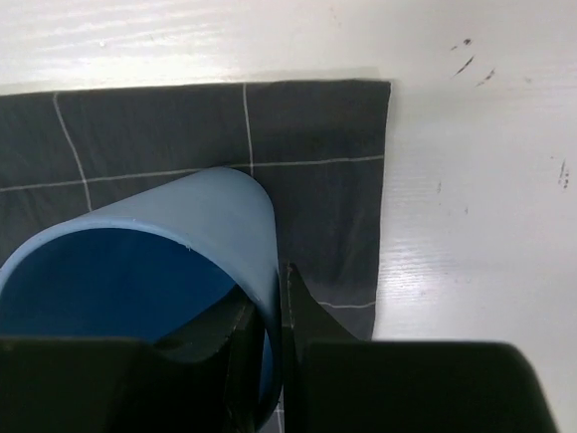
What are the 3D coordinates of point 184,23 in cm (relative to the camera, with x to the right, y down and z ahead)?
(-5.3, -9.9, 20.1)

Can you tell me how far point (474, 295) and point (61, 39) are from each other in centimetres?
28.2

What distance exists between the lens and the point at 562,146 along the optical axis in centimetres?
21.8

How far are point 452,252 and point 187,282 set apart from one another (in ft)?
0.520

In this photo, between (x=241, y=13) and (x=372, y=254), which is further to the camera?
(x=372, y=254)

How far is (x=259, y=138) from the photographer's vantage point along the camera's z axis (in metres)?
0.215

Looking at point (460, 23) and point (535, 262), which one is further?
point (535, 262)

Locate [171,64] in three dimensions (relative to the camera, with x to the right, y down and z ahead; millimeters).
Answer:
(-62, -81, 207)

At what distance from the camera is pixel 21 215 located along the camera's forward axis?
233 millimetres

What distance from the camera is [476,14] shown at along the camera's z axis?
19.8cm

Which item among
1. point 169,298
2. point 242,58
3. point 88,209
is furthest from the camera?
point 88,209

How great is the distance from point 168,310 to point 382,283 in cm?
13.4

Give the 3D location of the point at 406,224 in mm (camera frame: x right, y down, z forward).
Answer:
(71, 5, 235)

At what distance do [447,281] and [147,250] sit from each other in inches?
7.10

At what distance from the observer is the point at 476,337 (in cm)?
25.9

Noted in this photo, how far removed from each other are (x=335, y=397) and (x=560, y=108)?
24.3 cm

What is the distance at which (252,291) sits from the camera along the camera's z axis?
0.341ft

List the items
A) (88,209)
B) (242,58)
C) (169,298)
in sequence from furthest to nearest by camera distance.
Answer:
1. (88,209)
2. (242,58)
3. (169,298)

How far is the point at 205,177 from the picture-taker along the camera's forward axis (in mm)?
193

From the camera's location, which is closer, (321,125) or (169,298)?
(169,298)

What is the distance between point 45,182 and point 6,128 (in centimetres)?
3.4

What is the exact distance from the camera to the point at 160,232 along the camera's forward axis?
10.0 centimetres

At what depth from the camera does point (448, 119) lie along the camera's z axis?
8.45 inches
